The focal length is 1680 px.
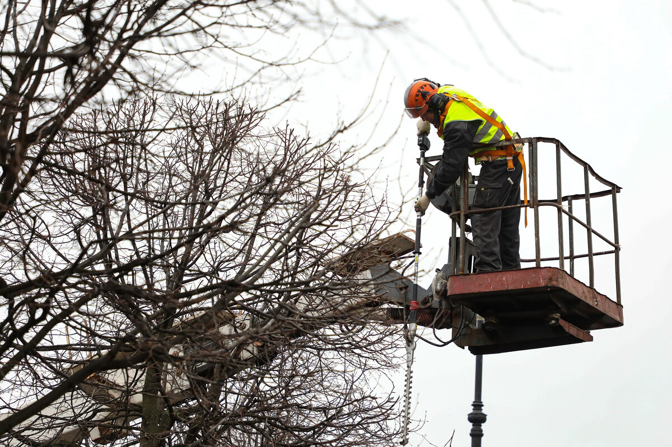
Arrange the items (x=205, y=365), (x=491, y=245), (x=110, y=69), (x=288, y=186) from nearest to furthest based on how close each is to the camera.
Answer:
1. (x=110, y=69)
2. (x=288, y=186)
3. (x=491, y=245)
4. (x=205, y=365)

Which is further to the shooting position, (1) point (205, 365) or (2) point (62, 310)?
(1) point (205, 365)

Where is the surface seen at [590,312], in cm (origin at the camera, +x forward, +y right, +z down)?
(1741, 264, 92)

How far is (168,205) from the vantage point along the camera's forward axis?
34.9 ft

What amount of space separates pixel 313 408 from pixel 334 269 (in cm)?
204

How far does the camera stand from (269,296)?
15.2 metres

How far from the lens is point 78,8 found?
10.4 metres

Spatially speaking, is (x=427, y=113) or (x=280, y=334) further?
(x=427, y=113)

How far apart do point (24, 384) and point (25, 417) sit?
210 inches

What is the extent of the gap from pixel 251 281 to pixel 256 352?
307 inches

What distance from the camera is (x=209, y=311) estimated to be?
10.7 metres

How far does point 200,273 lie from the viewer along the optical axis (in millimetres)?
17578

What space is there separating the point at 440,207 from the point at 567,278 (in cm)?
236

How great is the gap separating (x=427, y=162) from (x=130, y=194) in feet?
27.4

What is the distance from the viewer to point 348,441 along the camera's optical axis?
59.9ft

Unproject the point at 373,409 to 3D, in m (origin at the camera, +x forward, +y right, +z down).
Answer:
(18.73, 0.42, 2.07)

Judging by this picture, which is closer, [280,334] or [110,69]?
[110,69]

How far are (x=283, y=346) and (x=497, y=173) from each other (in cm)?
295

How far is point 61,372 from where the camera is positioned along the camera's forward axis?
1398 cm

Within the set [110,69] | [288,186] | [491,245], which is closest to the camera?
[110,69]

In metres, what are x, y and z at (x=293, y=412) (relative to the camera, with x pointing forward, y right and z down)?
(18.33, -0.47, 2.06)

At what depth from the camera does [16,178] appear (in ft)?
32.1

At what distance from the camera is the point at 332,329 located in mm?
14797
